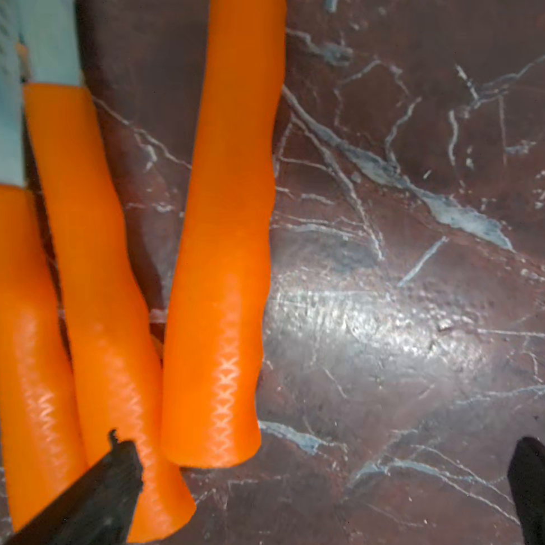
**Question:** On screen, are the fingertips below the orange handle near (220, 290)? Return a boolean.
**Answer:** True

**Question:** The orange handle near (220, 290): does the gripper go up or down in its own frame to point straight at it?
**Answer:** Up

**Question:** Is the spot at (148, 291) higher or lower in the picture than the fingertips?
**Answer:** Higher

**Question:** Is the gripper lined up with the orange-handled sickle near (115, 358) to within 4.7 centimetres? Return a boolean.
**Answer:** False

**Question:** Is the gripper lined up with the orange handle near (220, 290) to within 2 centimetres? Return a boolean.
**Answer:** False

